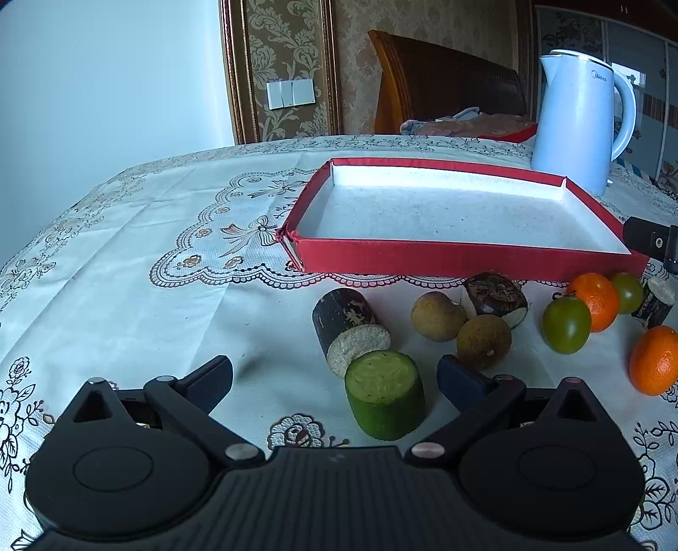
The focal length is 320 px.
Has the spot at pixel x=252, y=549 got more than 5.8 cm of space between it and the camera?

nope

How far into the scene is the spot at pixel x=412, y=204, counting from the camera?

32.4 cm

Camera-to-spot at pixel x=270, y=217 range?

31.6 cm

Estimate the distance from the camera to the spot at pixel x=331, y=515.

4.2 cm

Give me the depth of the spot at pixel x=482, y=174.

34.3 cm

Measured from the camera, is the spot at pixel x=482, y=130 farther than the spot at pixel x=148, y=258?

yep

